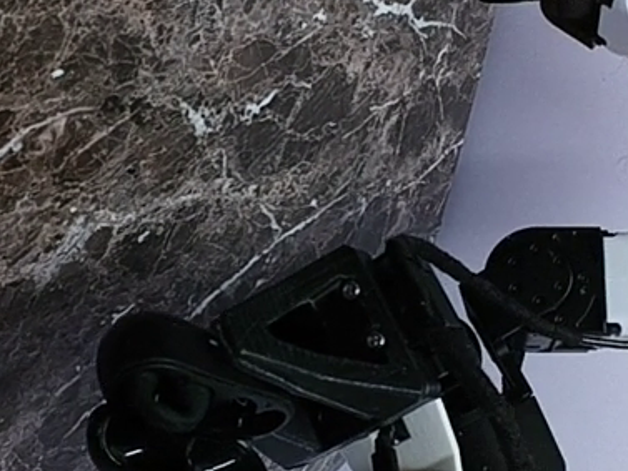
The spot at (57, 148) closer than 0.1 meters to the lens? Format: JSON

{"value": false}

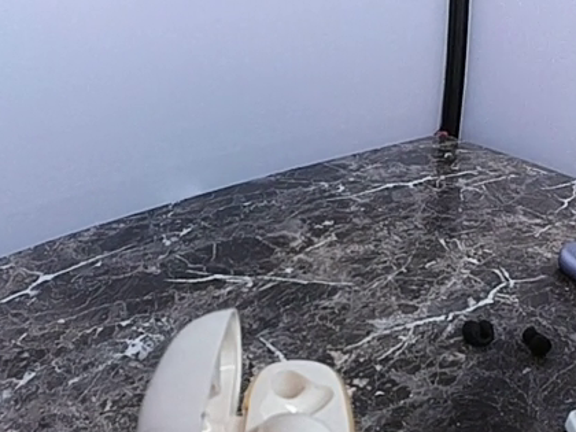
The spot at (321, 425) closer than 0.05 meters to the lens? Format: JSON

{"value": false}

